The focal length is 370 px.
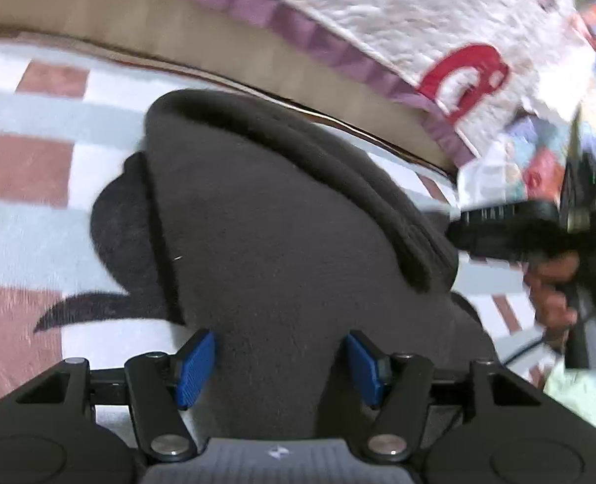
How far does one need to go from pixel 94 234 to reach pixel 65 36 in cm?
25.0

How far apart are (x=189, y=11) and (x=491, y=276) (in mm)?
672

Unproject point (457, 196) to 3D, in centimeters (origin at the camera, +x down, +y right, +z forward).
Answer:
(-10.3, 34.6, 74.1)

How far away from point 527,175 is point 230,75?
728 mm

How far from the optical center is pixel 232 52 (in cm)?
36.8

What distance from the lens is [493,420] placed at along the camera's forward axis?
0.064m

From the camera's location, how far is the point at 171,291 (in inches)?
9.32

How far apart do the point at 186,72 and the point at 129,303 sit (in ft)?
0.937

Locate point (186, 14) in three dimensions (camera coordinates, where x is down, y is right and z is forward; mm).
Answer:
(-242, -113, 319)

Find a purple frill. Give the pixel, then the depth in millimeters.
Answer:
(293,25), 359 millimeters

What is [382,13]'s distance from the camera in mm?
363

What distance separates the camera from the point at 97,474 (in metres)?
0.047

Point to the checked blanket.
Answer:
[1, 184]

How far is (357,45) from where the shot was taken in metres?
0.394

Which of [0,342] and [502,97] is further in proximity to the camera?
[502,97]

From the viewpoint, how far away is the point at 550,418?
0.061 meters

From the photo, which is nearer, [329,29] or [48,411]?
[48,411]

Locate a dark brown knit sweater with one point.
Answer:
(273,223)

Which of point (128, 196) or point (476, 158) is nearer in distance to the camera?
point (128, 196)

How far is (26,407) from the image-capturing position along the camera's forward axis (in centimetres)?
5.9
